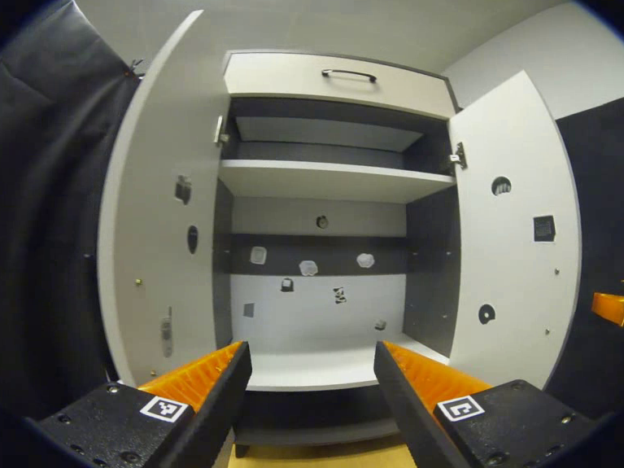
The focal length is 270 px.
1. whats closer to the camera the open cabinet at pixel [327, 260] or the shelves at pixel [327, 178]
shelves
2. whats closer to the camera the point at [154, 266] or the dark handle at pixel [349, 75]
point at [154, 266]
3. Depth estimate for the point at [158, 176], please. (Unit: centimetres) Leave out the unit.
19.3
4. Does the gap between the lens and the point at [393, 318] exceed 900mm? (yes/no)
No.
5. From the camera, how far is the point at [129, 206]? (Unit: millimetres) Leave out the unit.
151
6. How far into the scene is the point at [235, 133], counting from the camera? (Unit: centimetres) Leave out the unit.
53.4
